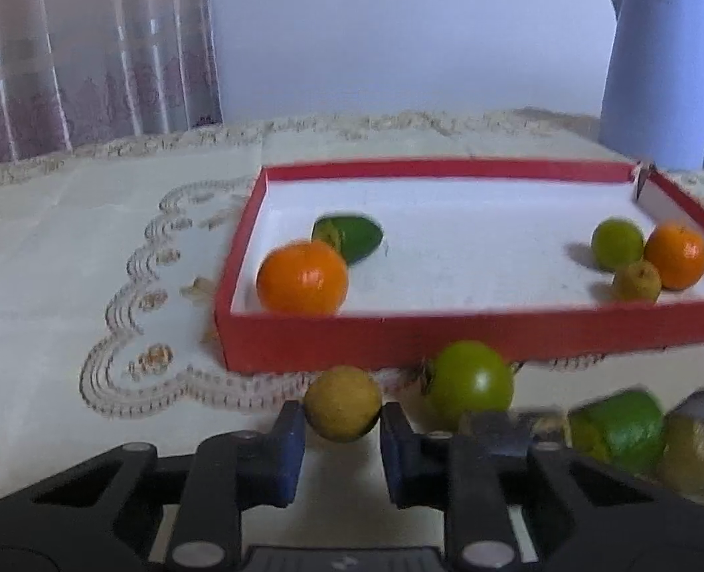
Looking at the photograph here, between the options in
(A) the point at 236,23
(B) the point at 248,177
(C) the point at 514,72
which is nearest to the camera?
(B) the point at 248,177

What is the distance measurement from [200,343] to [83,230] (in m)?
0.197

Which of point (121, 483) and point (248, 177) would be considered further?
point (248, 177)

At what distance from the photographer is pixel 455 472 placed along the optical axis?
0.087 m

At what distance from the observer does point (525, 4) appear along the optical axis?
37.26 inches

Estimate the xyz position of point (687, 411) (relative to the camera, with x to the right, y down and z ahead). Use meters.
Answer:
(0.121, 0.045, 0.144)

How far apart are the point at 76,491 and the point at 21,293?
257mm

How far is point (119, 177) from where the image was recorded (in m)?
0.453

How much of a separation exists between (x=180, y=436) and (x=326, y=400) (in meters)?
0.076

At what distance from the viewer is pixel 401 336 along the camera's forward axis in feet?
0.655

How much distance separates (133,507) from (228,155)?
45.6 centimetres

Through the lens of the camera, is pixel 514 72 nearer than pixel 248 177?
No

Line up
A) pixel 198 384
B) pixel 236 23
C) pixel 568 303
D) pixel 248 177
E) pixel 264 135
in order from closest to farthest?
pixel 198 384 → pixel 568 303 → pixel 248 177 → pixel 264 135 → pixel 236 23

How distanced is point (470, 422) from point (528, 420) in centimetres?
1.9

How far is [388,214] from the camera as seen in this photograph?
34.4cm

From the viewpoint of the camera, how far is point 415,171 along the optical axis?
355 mm

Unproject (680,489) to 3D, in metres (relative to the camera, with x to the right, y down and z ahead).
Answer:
(0.121, 0.074, 0.141)

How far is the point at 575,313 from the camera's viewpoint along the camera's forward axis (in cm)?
19.7

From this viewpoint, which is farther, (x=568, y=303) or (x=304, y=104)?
(x=304, y=104)

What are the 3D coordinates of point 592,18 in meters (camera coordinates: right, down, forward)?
(0.552, -0.614, 0.918)

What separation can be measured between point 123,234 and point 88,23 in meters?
0.769

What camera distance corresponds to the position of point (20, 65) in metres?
0.704

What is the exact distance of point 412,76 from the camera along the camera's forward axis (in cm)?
110.4
